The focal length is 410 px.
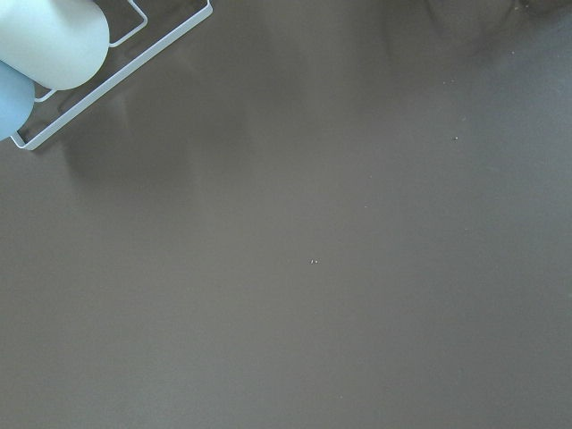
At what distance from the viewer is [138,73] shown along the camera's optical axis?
40.1 centimetres

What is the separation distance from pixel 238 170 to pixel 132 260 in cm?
13.5

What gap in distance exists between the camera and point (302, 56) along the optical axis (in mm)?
390

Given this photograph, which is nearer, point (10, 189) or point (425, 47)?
point (425, 47)

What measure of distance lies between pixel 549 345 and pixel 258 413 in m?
0.278

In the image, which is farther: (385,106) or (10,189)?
(10,189)

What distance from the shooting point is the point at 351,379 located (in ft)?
1.286

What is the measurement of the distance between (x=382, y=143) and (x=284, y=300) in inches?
6.87

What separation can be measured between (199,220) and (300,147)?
119 mm

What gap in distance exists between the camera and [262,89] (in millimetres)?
393

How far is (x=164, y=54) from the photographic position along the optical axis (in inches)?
15.71

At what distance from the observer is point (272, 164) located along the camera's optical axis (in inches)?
15.50

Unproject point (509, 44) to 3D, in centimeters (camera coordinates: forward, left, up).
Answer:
(37.9, -20.5, 15.8)

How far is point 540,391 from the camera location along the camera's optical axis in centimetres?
38.1

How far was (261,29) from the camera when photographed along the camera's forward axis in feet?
1.288

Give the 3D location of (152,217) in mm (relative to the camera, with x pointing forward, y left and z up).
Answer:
(402, 129, -1)

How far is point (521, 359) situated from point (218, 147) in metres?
0.345

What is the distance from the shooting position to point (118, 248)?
0.405 meters

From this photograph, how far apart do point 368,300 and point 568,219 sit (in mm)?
197

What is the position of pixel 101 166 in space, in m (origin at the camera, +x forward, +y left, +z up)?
(0.405, 0.180, 0.048)
